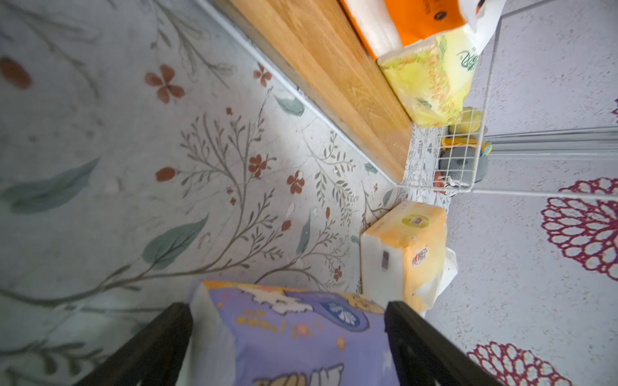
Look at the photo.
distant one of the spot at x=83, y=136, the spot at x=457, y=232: The spot at x=457, y=232.
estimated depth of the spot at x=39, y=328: 7 cm.
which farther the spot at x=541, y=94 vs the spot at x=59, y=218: The spot at x=541, y=94.
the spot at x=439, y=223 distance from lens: 25 cm.
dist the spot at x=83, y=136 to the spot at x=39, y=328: 6 cm.
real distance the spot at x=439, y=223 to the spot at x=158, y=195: 27 cm.
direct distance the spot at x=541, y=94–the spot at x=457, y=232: 33 cm.
